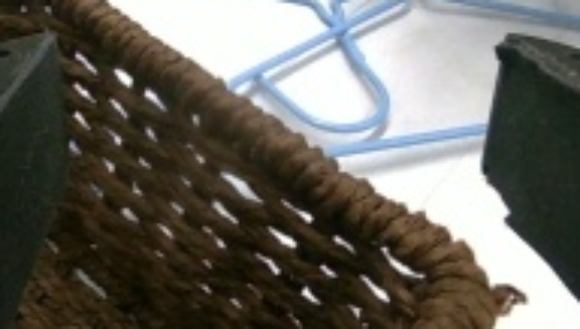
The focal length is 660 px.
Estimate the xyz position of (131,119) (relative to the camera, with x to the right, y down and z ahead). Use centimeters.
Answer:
(-4.1, -1.2, 16.4)

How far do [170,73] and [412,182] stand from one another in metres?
0.17

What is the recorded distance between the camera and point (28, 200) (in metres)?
0.09

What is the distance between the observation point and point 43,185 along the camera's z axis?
100mm

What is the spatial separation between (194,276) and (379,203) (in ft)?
0.23

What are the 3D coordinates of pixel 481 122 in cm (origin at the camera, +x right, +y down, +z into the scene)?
(9.0, -2.0, 31.9)

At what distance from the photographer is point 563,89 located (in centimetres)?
9.6

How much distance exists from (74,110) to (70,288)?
0.244ft

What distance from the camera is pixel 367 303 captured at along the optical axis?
136mm

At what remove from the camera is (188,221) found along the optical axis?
0.545ft

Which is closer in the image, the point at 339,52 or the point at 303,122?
the point at 303,122

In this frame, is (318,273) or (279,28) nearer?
(318,273)

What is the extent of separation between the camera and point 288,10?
348mm

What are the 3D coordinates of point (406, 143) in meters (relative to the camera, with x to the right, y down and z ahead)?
(0.051, -0.010, 0.299)

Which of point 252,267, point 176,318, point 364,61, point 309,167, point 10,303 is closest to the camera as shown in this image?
point 10,303

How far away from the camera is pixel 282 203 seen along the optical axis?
0.461ft

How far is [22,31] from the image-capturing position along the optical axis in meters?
0.18

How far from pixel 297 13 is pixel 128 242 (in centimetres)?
19.5

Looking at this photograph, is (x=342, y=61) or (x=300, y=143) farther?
(x=342, y=61)

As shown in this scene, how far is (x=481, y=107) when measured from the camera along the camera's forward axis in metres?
0.33

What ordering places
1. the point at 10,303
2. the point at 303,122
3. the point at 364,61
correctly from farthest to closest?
the point at 364,61, the point at 303,122, the point at 10,303

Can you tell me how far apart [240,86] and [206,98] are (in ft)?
0.55

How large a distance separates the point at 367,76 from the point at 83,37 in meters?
0.19
